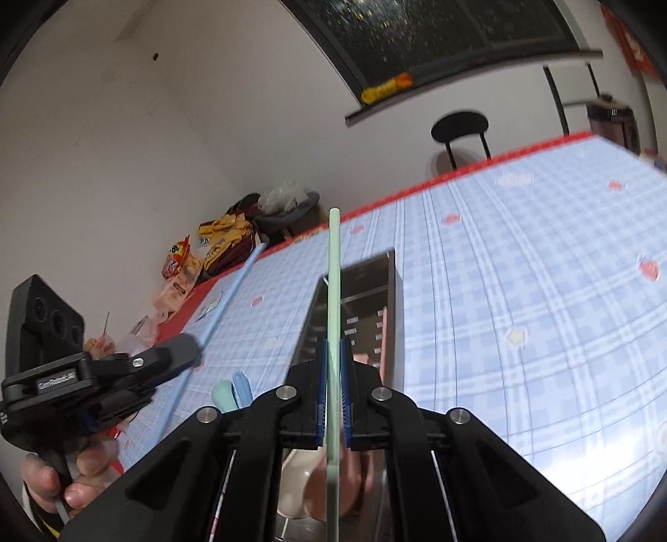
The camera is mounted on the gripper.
I want to know how far the green chopstick at [334, 267] is from the camera. Report lengths in inches. Just the number.
=> 5.3
How far does the camera sit from pixel [286, 151], in inches? Just the number.
=> 46.8
Depth estimate for pixel [293, 444], please. Report lengths in inches. Just the number.
=> 2.6
How far off is pixel [225, 440] from whoever took this picture, in inches? Just the number.
=> 2.4
Is pixel [249, 352] farther from the camera than pixel [379, 315], or is it the other way around?
=> pixel [249, 352]
what depth is pixel [176, 421] at
Report lengths in inches. Just the number.
=> 11.6
Quick one: depth of pixel [275, 155], in inches? Just the number.
=> 47.6
